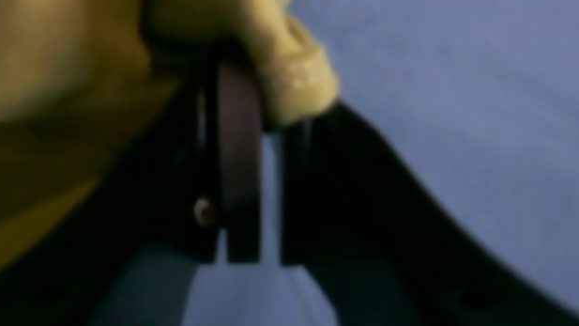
> Determine whether pixel <567, 255> is positioned at a distance of less than 50 cm from the camera.
Yes
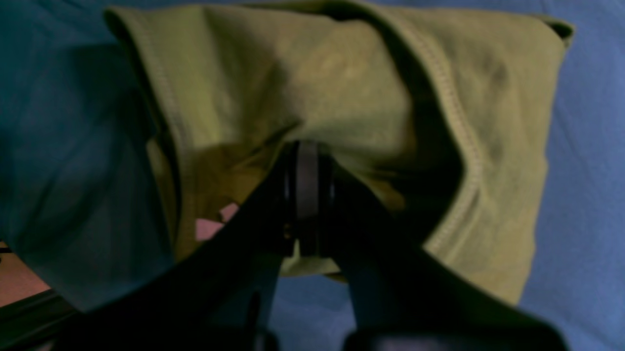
> Determine whether pixel <154, 243> is positioned at a distance of less than 13 cm from the camera.
No
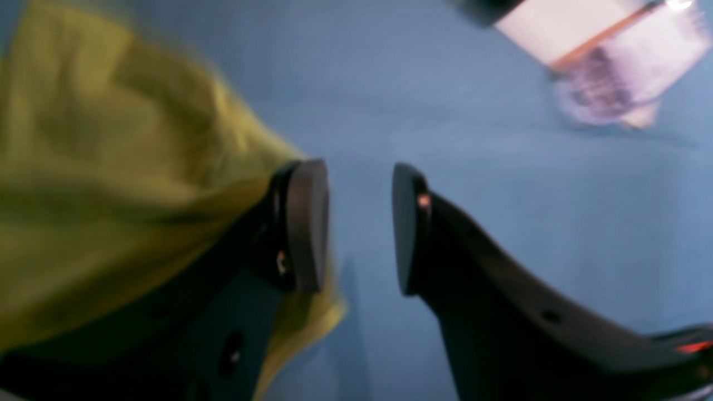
> Determine whether pixel <170, 152> is positioned at a distance of less than 31 cm from the camera.
Yes
